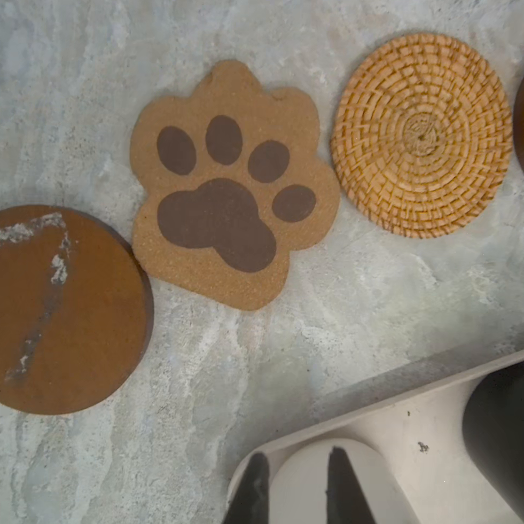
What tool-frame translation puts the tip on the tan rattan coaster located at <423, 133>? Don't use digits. Right: eight centimetres, up: six centimetres, forward: fifteen centimetres.
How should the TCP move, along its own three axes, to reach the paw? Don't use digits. Left: three centimetres, up: three centimetres, forward: fourteen centimetres.
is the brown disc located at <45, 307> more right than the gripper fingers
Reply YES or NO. NO.
